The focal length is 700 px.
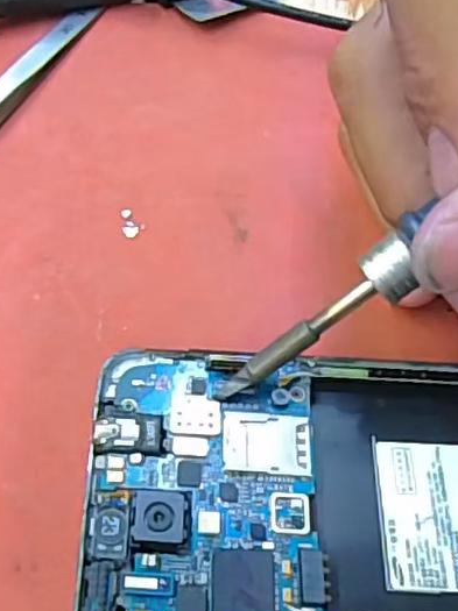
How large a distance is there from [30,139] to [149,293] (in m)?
0.060

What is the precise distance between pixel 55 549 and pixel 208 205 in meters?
0.096

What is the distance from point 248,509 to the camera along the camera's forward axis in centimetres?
14.1

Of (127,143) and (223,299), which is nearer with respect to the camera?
(223,299)

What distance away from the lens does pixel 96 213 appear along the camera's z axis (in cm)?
18.3

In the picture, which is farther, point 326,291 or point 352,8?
point 352,8

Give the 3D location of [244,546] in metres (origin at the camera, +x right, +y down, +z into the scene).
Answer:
(0.003, 0.047, 0.137)

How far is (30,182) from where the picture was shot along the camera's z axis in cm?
18.6

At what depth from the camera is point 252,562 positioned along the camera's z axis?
0.444 ft

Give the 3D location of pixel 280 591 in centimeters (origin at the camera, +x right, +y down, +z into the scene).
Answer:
(0.9, 5.5, 13.3)

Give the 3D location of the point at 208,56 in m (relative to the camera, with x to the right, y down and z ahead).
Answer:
(-0.007, -0.076, 0.216)

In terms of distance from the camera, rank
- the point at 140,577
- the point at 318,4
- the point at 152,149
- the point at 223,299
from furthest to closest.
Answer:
1. the point at 318,4
2. the point at 152,149
3. the point at 223,299
4. the point at 140,577

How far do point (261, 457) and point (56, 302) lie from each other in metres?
0.063

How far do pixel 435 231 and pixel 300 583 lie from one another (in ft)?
0.228

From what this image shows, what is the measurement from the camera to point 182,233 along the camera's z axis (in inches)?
7.17

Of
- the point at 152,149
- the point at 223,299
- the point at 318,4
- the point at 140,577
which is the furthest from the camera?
the point at 318,4

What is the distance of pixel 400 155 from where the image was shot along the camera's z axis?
142 millimetres

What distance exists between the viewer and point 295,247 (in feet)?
0.601

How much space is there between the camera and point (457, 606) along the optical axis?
5.49 inches

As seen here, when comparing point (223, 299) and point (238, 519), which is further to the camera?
point (223, 299)

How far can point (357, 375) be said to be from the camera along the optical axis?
0.161 meters

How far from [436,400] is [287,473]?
0.039 m

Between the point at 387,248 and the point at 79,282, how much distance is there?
0.075 m
